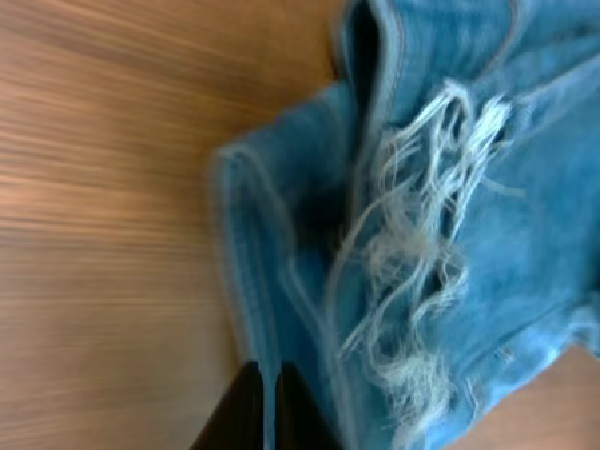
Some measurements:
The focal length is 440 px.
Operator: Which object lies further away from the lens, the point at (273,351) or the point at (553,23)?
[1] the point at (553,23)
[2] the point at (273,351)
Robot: 1
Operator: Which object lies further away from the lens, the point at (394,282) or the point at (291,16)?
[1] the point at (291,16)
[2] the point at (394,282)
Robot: 2
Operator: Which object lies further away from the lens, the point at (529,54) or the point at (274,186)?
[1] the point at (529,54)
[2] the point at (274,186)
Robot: 1
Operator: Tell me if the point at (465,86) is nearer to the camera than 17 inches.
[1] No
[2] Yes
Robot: 2
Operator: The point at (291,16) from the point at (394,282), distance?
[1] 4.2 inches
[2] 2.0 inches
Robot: 1
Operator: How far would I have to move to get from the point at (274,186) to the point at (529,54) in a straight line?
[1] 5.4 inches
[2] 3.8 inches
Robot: 1
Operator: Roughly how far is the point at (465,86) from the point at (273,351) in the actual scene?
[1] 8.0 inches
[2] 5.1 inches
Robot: 2
